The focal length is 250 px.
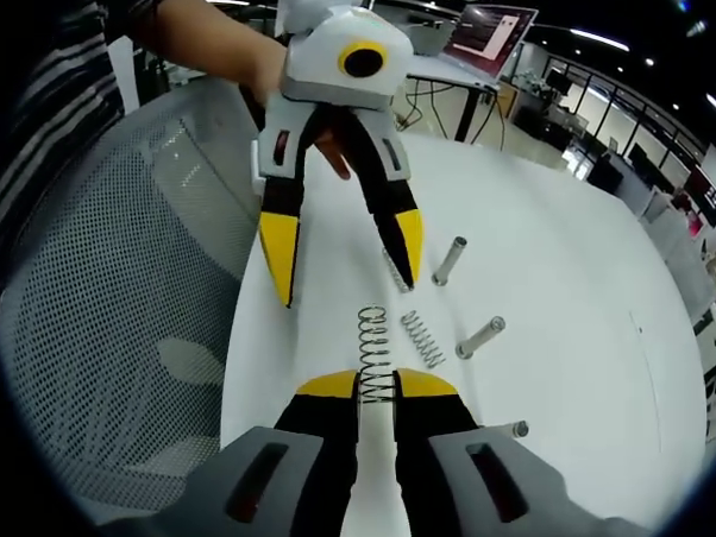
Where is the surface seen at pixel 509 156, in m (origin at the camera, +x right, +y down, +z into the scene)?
(0.374, -0.279, 0.498)

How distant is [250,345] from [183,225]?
130 mm

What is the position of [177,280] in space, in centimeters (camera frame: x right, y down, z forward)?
(-16.2, 1.2, 18.4)

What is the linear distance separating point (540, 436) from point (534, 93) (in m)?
5.520

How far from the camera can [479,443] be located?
48 mm

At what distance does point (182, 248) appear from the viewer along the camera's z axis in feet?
0.636

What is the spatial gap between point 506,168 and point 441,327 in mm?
435

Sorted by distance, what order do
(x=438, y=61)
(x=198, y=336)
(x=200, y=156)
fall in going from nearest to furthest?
(x=198, y=336)
(x=200, y=156)
(x=438, y=61)

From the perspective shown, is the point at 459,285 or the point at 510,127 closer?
the point at 459,285

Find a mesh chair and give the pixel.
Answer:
(121, 290)

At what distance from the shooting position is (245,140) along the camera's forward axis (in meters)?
0.284

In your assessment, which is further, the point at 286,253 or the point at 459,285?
the point at 459,285

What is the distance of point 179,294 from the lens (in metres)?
0.184

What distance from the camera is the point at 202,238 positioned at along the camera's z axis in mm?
220

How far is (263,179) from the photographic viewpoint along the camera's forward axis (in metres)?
0.125

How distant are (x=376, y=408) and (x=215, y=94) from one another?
0.368 m

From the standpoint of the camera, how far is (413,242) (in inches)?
6.17

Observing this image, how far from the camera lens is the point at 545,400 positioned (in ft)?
0.536
